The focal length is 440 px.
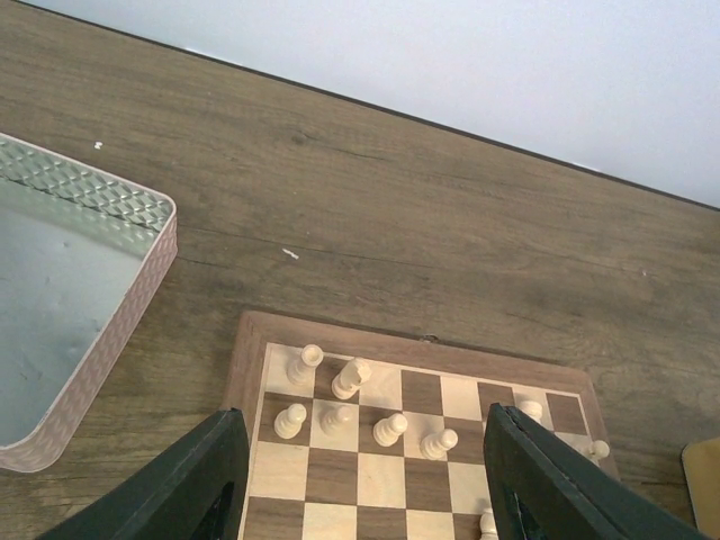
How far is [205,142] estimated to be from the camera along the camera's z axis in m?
0.40

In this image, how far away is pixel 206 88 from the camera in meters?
0.45

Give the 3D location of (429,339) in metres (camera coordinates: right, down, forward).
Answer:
(0.053, 0.054, 0.366)

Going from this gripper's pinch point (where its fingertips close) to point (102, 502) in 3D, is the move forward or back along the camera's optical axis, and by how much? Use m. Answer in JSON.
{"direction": "back", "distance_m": 0.038}

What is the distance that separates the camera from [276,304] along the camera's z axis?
0.34 meters

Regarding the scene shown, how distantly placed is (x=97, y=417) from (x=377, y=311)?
0.677 feet

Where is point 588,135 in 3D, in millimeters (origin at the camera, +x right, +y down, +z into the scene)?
(314, -194, 612)

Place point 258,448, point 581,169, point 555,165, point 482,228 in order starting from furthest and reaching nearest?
point 581,169 > point 555,165 > point 482,228 > point 258,448

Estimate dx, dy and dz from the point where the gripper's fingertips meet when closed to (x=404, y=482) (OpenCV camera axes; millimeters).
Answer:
(24, 93, 173)

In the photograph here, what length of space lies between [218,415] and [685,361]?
52.8 centimetres

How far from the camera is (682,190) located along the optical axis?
70.7 cm

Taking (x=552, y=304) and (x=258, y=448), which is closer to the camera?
(x=258, y=448)

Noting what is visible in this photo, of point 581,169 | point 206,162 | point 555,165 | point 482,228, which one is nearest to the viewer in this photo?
point 206,162

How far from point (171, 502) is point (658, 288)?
591mm

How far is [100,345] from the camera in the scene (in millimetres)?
238

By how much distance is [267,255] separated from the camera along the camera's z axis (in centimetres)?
35.8

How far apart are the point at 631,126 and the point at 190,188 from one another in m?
0.58

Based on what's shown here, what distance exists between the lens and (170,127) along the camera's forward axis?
400 millimetres

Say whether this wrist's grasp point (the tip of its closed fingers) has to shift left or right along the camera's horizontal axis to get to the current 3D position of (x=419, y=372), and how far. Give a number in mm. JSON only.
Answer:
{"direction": "right", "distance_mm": 38}

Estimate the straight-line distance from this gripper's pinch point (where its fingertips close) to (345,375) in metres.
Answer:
0.18

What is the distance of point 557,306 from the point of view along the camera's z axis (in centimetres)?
44.1

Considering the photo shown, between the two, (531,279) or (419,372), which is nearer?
(419,372)

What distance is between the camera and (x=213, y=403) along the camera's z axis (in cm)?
28.1

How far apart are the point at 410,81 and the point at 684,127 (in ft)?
1.30

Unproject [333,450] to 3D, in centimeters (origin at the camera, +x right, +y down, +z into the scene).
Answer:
(-1.9, 10.6, 26.5)

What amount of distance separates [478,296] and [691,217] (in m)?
0.46

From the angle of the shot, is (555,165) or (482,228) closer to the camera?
(482,228)
